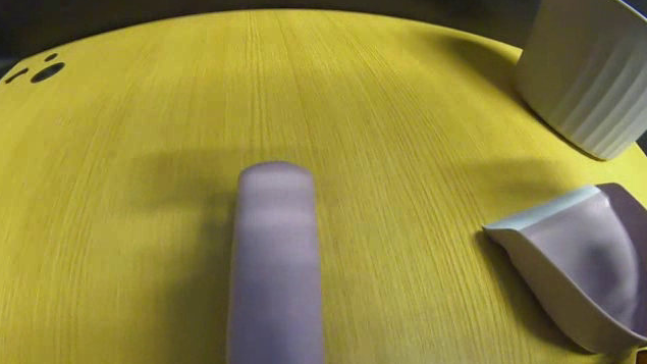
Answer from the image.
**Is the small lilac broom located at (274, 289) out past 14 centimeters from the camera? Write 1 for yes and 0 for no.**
0

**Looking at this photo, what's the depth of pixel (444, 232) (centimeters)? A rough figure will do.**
21 centimeters

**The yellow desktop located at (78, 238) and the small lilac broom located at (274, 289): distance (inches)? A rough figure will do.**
6 inches

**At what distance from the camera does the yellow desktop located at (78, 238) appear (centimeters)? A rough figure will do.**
17 centimeters

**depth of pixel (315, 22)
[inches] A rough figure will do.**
17 inches

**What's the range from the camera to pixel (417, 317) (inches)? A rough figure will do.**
7 inches

